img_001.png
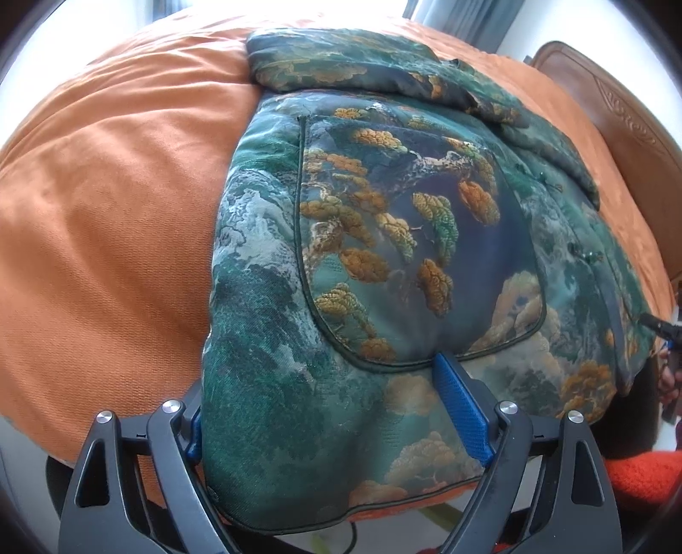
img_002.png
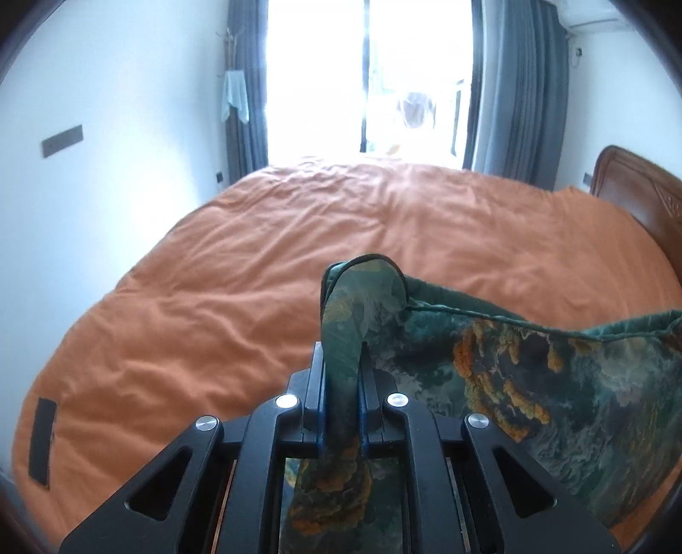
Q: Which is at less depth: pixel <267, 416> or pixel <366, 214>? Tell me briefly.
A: Of pixel <267, 416> and pixel <366, 214>, the shallower in depth is pixel <267, 416>.
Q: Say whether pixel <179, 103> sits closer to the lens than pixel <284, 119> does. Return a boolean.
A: true
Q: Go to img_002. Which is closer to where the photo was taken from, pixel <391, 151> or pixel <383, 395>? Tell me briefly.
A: Checking pixel <391, 151> against pixel <383, 395>, the one with less depth is pixel <383, 395>.
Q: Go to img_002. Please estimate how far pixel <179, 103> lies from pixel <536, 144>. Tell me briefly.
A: The actual distance between pixel <179, 103> and pixel <536, 144> is close to 2.757 metres.
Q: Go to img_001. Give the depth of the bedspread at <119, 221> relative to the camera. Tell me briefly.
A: The bedspread at <119, 221> lies at roughly 0.087 metres from the camera.
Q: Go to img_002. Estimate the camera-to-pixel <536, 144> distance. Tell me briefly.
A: In camera coordinates, pixel <536, 144> has a depth of 1.503 metres.
